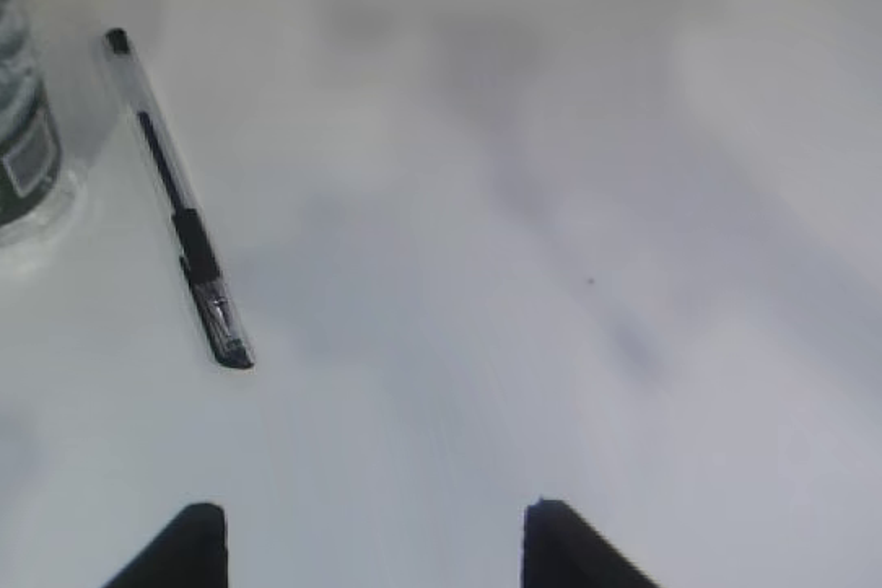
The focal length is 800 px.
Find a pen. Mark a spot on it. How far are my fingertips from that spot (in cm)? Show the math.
Where the fingertips would meet: at (376, 560), depth ≈ 12.0 cm
Pen: at (200, 267), depth ≈ 31.3 cm
Forward = object depth − fingertip depth = 31.3 − 12.0 = 19.3 cm
Right of the fingertips ≈ -6.5 cm
Down from the fingertips ≈ -6.3 cm
Straight-line distance = √(forward² + right² + down²) = √(19.3² + (-6.5)² + (-6.3)²) = 21.3 cm
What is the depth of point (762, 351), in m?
0.364
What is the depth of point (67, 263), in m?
0.308
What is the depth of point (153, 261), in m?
0.315
